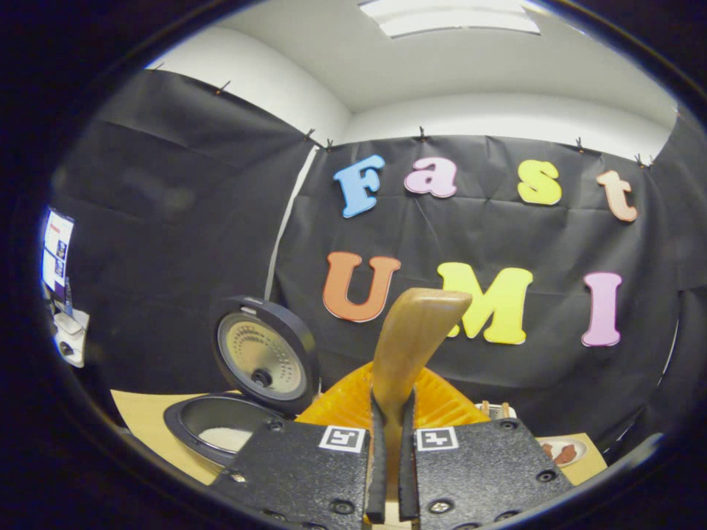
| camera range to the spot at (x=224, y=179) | 43.1 in |
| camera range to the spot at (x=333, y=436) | 2.4 in |
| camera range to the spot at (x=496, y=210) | 31.3 in |
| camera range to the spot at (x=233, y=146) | 42.6 in |
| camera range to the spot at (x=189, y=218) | 41.6 in |
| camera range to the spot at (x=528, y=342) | 22.7 in |
